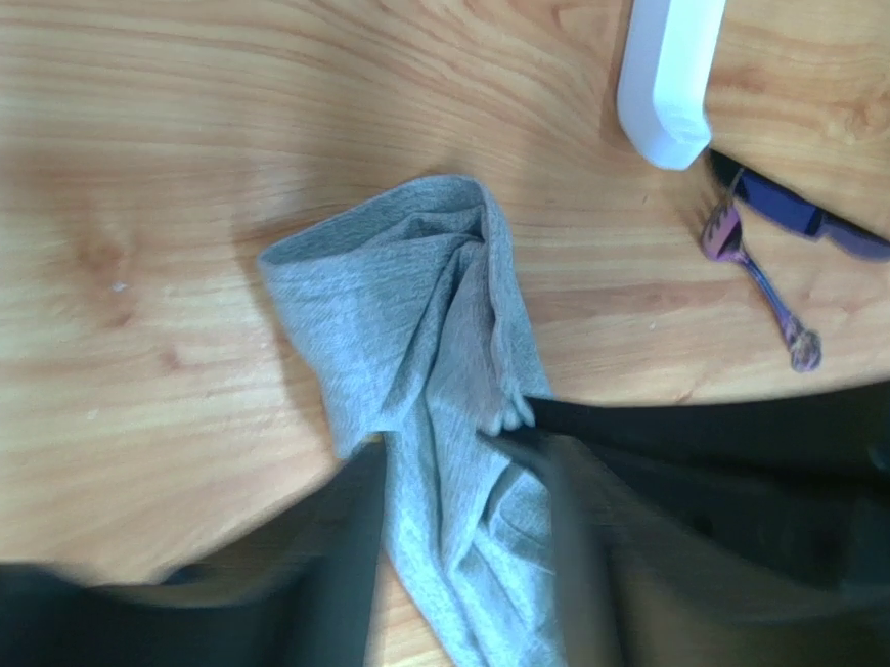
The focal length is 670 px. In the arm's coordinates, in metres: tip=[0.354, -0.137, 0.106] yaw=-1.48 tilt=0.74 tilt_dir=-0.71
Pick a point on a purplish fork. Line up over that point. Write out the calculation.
Purplish fork: at (761, 283)
Going straight down, the gripper lands at: (342, 353)
Gap right in the picture ~ 0.246 m
Gap up in the picture ~ -0.017 m, after correcting for the viewing angle (in raw pixels, the point is above the landing spot)
Picture right, in the arm's axes = (cos(yaw), sin(yaw)) = (cos(-1.48), sin(-1.48)) = (0.091, -0.996)
Picture up, in the arm's axes = (-sin(yaw), cos(yaw)) = (0.996, 0.091)
Move = gap right * picture right + gap up * picture up = 0.246 * (0.091, -0.996) + (-0.017) * (0.996, 0.091) = (0.005, -0.247) m
Target = tip + move = (0.354, -0.137) + (0.005, -0.247) = (0.359, -0.384) m
Distance to move = sqrt(0.005**2 + (-0.247)**2) = 0.247 m
Lined up before moving (within 0.02 m)? 0.247 >= 0.02, so no
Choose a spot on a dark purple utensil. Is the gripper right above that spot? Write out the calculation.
Dark purple utensil: at (801, 218)
Going straight down, the gripper lands at: (342, 353)
Gap right in the picture ~ 0.271 m
Gap up in the picture ~ 0.016 m
Picture right, in the arm's axes = (cos(yaw), sin(yaw)) = (cos(-1.48), sin(-1.48)) = (0.091, -0.996)
Picture up, in the arm's axes = (-sin(yaw), cos(yaw)) = (0.996, 0.091)
Move = gap right * picture right + gap up * picture up = 0.271 * (0.091, -0.996) + 0.016 * (0.996, 0.091) = (0.041, -0.268) m
Target = tip + move = (0.354, -0.137) + (0.041, -0.268) = (0.395, -0.405) m
Distance to move = sqrt(0.041**2 + (-0.268)**2) = 0.271 m
Lined up (within 0.02 m)? 0.271 >= 0.02, so no
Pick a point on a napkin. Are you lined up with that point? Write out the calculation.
Napkin: at (423, 339)
Going straight down, the gripper lands at: (342, 353)
Gap right in the picture ~ 0.028 m
Gap up in the picture ~ -0.001 m
Picture right, in the arm's axes = (cos(yaw), sin(yaw)) = (cos(-1.48), sin(-1.48)) = (0.091, -0.996)
Picture up, in the arm's axes = (-sin(yaw), cos(yaw)) = (0.996, 0.091)
Move = gap right * picture right + gap up * picture up = 0.028 * (0.091, -0.996) + (-0.001) * (0.996, 0.091) = (0.002, -0.028) m
Target = tip + move = (0.354, -0.137) + (0.002, -0.028) = (0.356, -0.165) m
Distance to move = sqrt(0.002**2 + (-0.028)**2) = 0.028 m
Lined up (within 0.02 m)? 0.028 >= 0.02, so no
